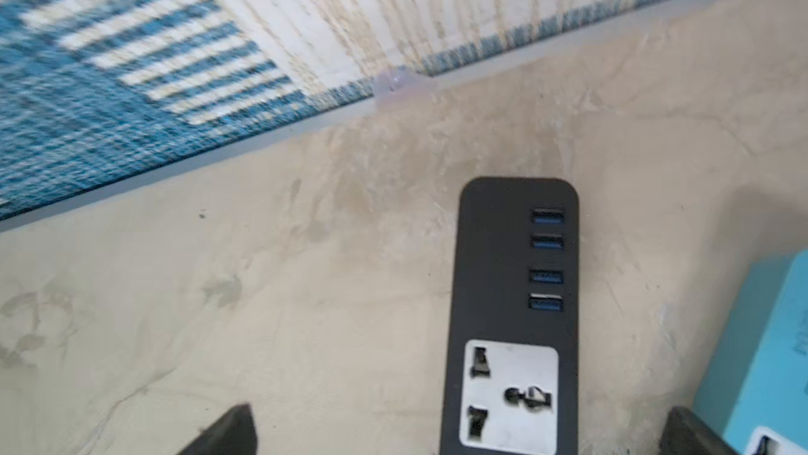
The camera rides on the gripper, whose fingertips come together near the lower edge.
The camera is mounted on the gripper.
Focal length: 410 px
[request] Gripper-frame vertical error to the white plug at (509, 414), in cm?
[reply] down: 4.4 centimetres
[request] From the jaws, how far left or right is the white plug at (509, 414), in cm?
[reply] right: 1.7 centimetres
